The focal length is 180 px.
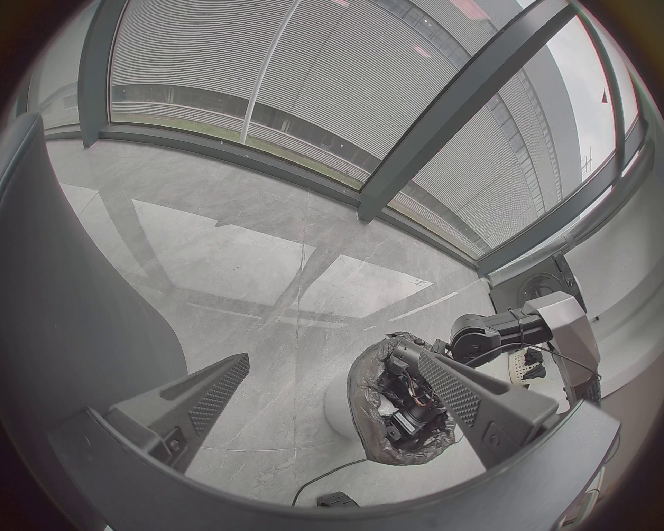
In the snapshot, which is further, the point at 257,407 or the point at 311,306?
the point at 311,306

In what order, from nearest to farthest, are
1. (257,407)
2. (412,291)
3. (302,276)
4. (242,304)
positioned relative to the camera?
(257,407)
(242,304)
(302,276)
(412,291)

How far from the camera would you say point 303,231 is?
0.65 metres

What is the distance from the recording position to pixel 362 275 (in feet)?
2.25

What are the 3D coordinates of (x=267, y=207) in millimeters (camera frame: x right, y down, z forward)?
(-237, -213, 615)

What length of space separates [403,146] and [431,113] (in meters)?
0.18

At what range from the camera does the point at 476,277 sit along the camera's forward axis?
143.4 centimetres

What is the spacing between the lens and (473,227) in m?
1.10

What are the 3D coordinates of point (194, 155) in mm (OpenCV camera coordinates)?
(-569, -461, 554)

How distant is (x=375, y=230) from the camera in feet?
2.91

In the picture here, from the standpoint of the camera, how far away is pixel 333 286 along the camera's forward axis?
595 mm

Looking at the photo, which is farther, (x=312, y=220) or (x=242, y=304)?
(x=312, y=220)

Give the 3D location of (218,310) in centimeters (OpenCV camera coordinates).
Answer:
(-27.5, 10.8, 38.4)

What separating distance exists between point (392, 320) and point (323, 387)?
35.9cm

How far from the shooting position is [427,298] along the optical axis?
0.83m

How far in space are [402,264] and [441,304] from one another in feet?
1.06

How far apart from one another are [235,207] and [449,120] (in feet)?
2.65

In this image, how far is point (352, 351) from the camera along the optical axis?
508mm

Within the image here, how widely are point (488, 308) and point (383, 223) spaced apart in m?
1.36

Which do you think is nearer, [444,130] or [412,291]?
[444,130]

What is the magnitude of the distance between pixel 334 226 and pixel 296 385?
0.59 meters

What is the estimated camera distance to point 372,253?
783 mm

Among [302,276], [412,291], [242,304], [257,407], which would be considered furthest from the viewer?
[412,291]
